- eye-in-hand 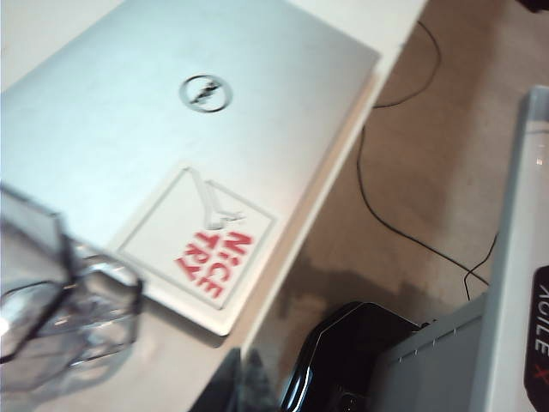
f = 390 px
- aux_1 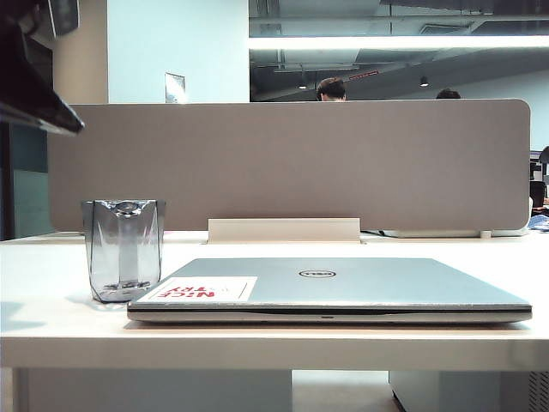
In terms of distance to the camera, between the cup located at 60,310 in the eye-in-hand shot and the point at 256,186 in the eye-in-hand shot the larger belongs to the point at 256,186 in the eye-in-hand shot.
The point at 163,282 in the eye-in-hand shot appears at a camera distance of 24.7 cm.
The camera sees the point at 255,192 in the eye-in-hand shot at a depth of 29.2 cm.
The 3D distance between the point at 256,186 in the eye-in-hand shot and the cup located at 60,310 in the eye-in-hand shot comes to 15.2 cm.
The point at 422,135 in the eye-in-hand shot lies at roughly 145.4 cm from the camera.
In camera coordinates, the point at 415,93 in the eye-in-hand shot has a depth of 155.3 cm.
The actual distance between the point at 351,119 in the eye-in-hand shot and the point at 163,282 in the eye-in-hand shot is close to 22.9 cm.
